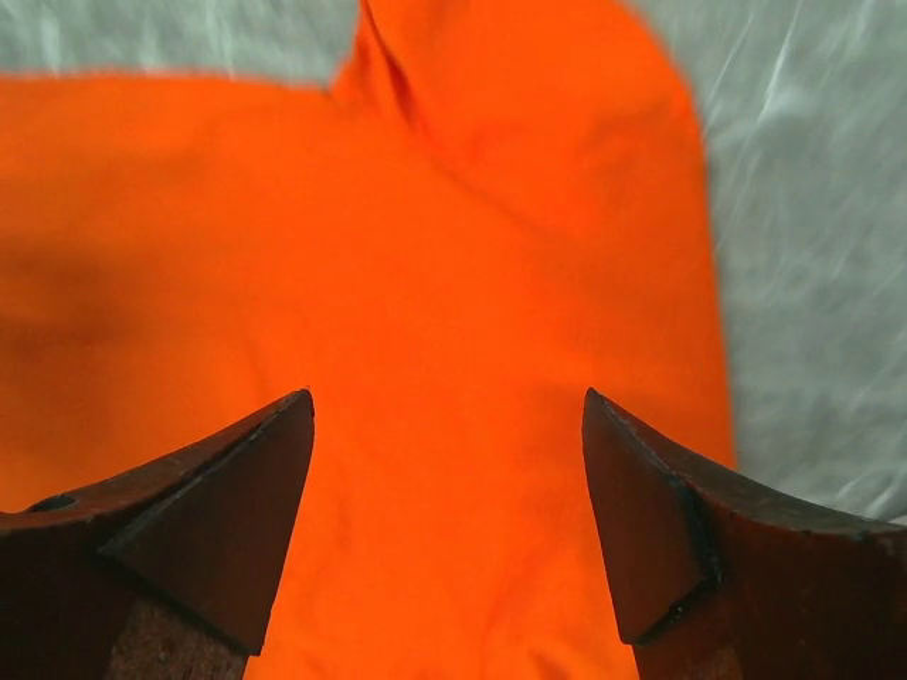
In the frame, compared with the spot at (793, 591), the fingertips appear higher.
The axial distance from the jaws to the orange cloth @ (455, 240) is 0.138 metres.
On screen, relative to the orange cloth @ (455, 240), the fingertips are lower.
